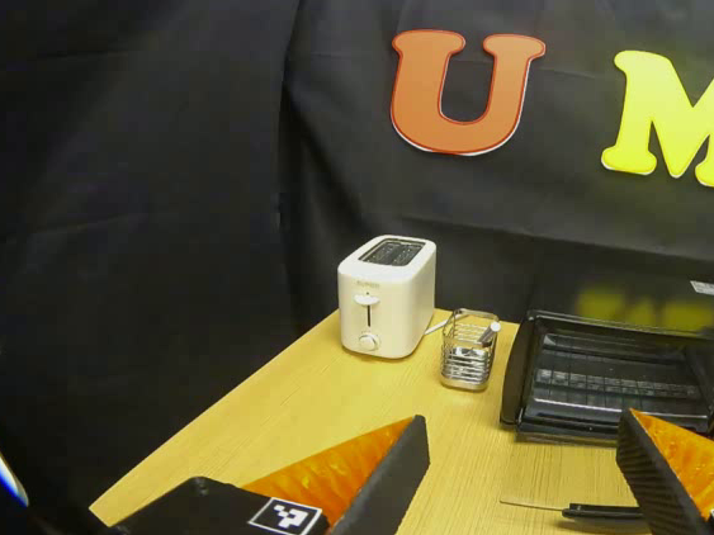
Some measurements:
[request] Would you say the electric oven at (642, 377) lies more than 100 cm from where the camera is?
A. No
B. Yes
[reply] A.
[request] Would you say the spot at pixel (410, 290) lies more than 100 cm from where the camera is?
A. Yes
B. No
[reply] B.
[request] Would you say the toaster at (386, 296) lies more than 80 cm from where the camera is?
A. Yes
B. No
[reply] B.
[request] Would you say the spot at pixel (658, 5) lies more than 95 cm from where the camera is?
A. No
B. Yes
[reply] A.
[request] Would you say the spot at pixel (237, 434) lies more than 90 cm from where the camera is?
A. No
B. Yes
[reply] A.
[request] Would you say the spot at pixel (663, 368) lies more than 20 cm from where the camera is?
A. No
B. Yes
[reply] B.
